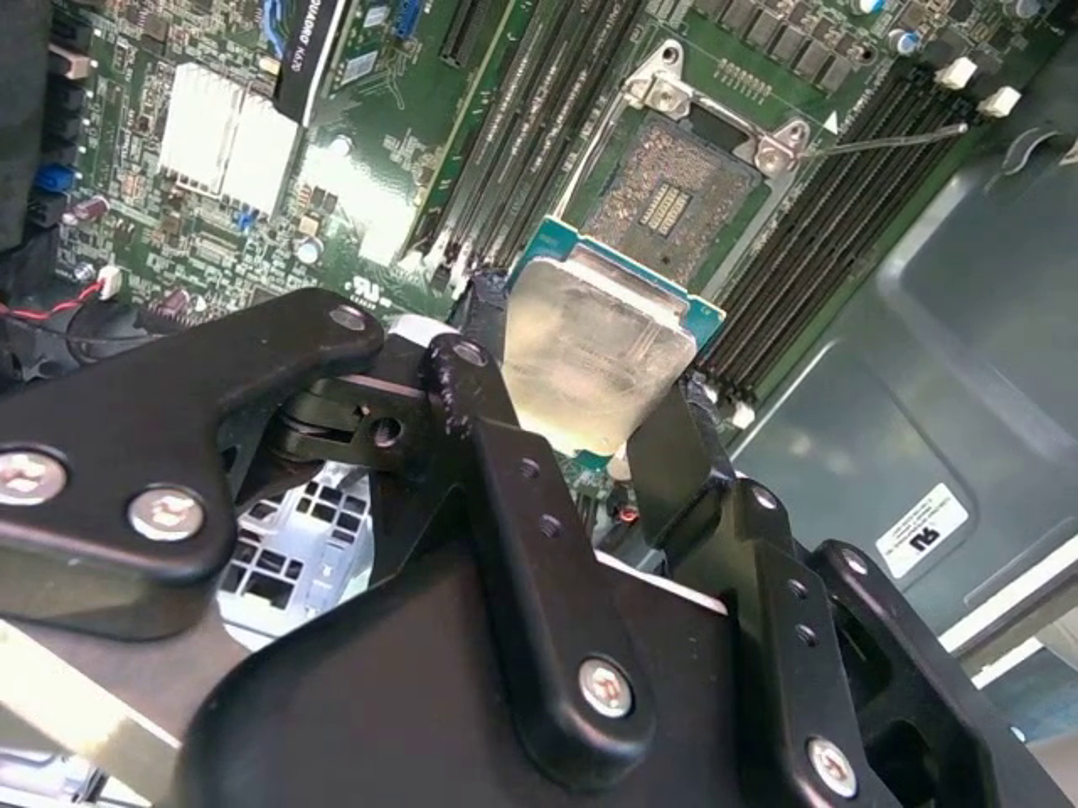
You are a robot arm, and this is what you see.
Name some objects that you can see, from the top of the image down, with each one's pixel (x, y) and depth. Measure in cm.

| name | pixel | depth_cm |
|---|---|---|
| green motherboard | [437, 137] | 25.0 |
| silver metal heatsink | [221, 138] | 24.3 |
| metal CPU socket | [671, 194] | 25.7 |
| black RAM slot | [839, 217] | 26.2 |

